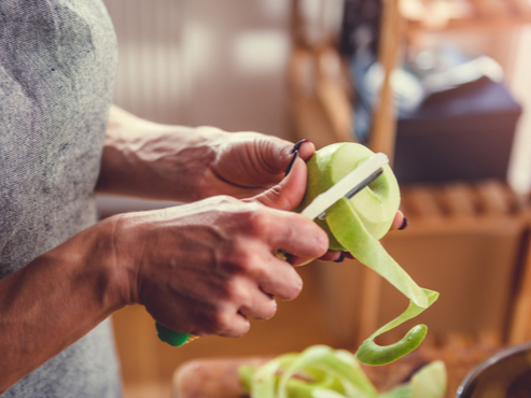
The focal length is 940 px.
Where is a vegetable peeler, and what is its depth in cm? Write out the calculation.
Position in the image: (310, 213)
Edges: (166, 342), (386, 155)
Size in pixels = sqrt((386 - 166)^2 + (342 - 155)^2) = 289 px
Physical size: about 20.0 cm
Depth = focal length * physical size / size in pixels = 940 * 20.0 / 289 = 65.1 cm
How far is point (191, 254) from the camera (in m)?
0.626
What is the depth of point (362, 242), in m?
0.646
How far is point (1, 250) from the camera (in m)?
0.735
